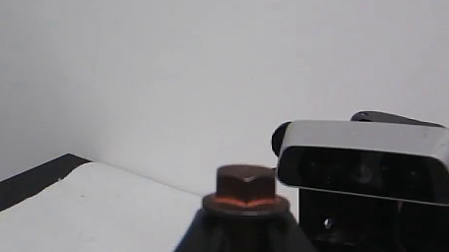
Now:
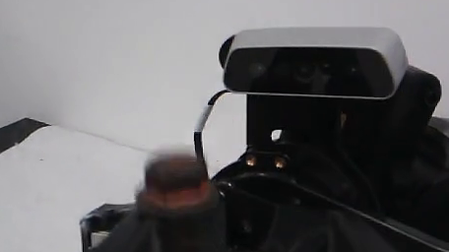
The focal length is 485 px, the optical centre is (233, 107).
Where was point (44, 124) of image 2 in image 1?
[86, 160]
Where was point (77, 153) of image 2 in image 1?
[116, 190]
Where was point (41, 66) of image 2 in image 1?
[86, 105]
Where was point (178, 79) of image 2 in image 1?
[216, 120]
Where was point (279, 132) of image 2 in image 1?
moved
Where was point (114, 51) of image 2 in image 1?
[156, 92]
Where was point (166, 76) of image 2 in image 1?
[205, 117]
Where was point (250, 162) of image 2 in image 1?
moved
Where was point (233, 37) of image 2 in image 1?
moved
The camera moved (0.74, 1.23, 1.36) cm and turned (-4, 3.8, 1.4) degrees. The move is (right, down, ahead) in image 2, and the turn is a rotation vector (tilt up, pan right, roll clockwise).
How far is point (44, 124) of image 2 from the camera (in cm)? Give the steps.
Match in image 1: (86, 160)
Lens distortion: small
With the camera's turn undone = (86, 160) rotated by (4, -3.8, -1.4) degrees = (52, 131)
Disparity in x = 52 - 44 = 8 px, too small to triangulate
Estimated depth ≈ 85.4 cm
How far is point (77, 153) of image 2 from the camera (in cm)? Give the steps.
Match in image 1: (116, 190)
Lens distortion: small
With the camera's turn undone = (116, 190) rotated by (4, -3.8, -1.4) degrees = (84, 160)
Disparity in x = 84 - 77 = 7 px, too small to triangulate
Estimated depth ≈ 77.4 cm
